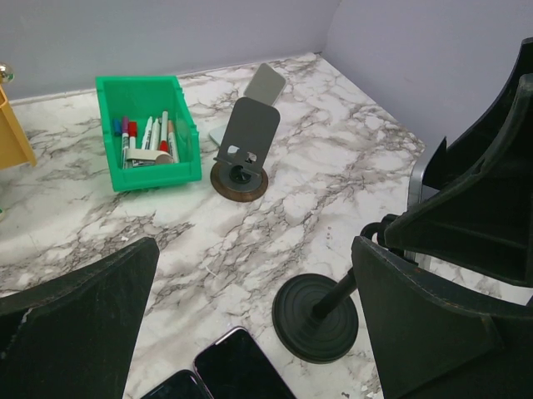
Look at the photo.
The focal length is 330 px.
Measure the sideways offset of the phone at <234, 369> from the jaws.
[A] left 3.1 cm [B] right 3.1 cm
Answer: [A]
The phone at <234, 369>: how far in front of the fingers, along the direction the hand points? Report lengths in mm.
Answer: 6 mm
